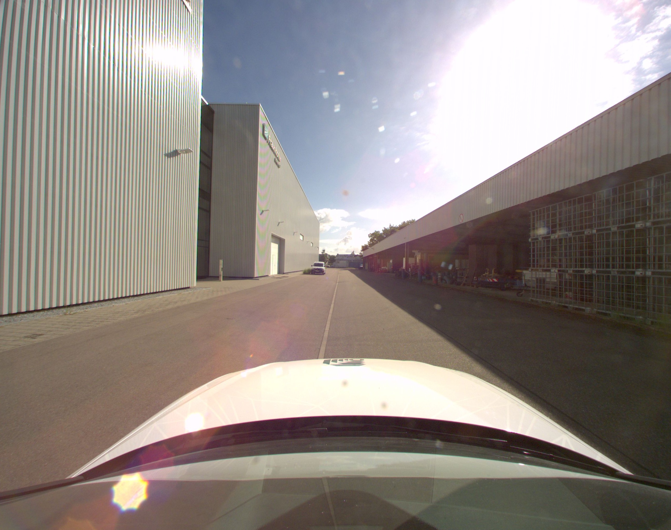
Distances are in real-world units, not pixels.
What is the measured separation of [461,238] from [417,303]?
2590cm

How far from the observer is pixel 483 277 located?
1423cm

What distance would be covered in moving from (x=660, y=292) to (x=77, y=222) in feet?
47.4

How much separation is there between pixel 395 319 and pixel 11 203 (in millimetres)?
9109

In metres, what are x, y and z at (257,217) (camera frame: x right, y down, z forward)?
(-6.95, -3.82, 21.15)

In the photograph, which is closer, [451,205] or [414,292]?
[414,292]

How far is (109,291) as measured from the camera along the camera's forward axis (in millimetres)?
7690

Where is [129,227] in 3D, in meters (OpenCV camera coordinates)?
(-7.00, -1.20, 8.32)

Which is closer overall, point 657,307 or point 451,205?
point 657,307

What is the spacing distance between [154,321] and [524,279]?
14.5 metres

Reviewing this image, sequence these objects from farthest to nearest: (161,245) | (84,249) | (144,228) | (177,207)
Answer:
(177,207)
(161,245)
(144,228)
(84,249)

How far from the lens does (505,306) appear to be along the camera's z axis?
882 cm

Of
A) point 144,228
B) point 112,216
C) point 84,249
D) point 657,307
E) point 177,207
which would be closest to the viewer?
point 657,307

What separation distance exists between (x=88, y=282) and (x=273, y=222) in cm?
1967

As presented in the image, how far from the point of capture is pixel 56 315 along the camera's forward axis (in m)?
5.90

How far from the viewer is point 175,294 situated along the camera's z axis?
9938 mm

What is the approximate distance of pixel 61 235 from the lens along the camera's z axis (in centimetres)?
635

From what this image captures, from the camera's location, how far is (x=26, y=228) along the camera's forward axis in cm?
563

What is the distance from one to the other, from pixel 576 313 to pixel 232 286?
49.4 feet

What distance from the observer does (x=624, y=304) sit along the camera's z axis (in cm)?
747

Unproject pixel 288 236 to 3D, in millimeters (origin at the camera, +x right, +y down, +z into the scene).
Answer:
(-6899, -3577, 33633)

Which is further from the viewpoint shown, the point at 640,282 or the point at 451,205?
the point at 451,205

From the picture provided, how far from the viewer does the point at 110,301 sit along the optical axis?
25.7 feet
